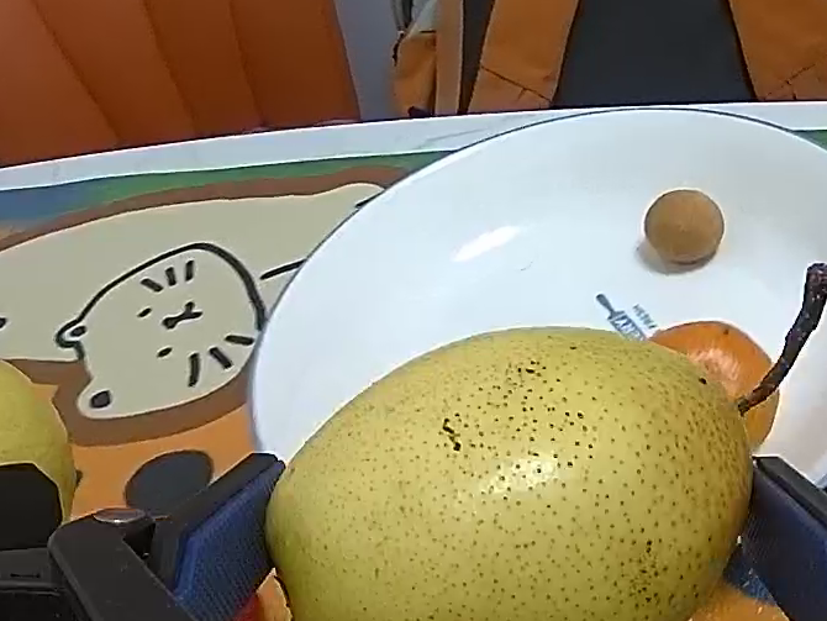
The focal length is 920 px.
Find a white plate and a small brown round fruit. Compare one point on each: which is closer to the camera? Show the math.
White plate: pixel (515, 231), depth ~ 34.7 cm
Small brown round fruit: pixel (686, 226), depth ~ 31.3 cm
Depths: 31.3 < 34.7
Closer: small brown round fruit
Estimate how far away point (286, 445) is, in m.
0.257
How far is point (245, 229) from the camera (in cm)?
43.7
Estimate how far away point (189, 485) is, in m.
0.306
